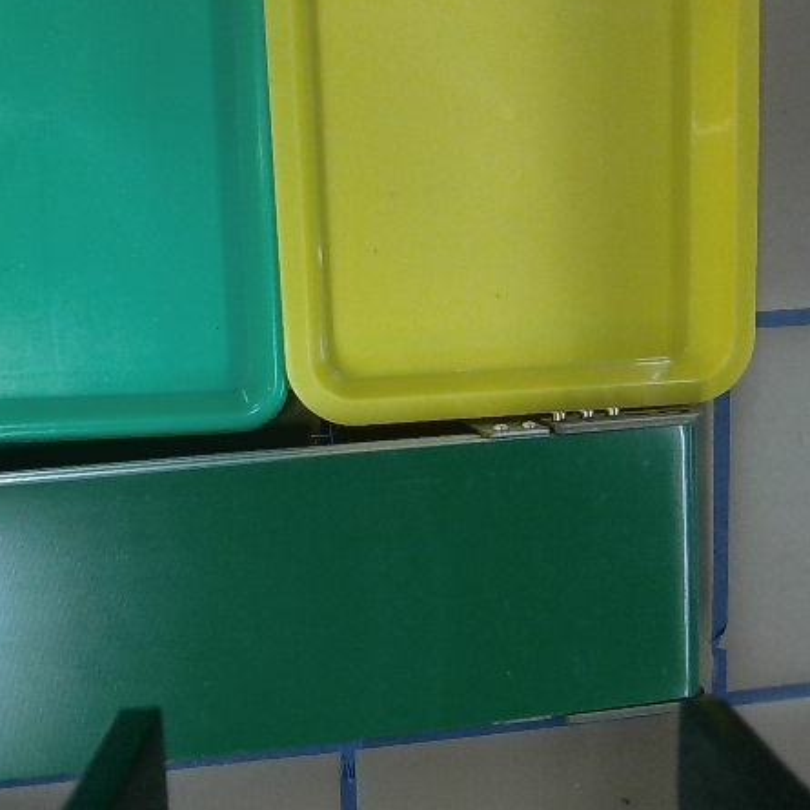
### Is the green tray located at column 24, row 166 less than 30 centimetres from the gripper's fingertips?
no

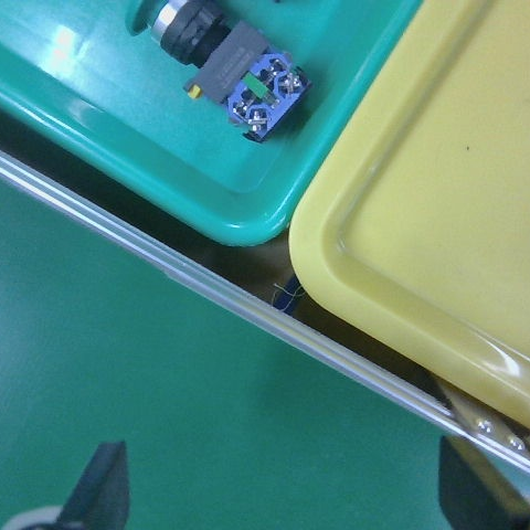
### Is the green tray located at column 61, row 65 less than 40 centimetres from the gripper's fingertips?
yes

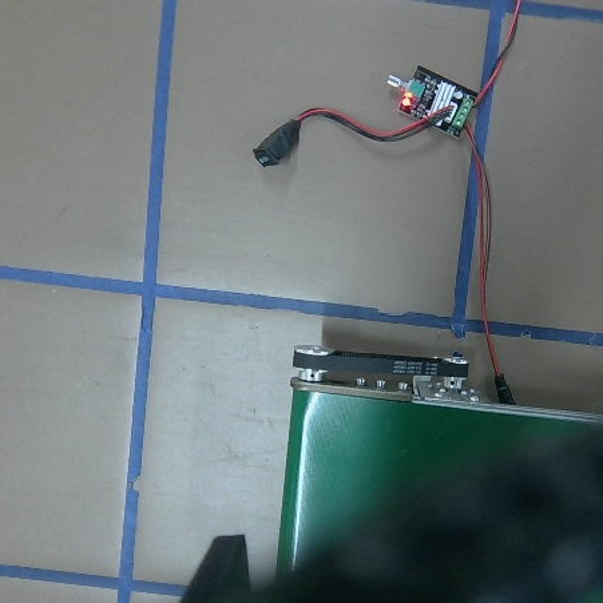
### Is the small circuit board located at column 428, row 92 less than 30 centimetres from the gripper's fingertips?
no

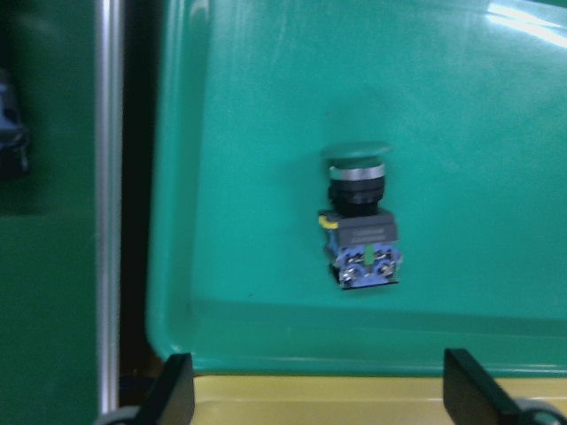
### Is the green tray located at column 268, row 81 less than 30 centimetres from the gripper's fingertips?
yes

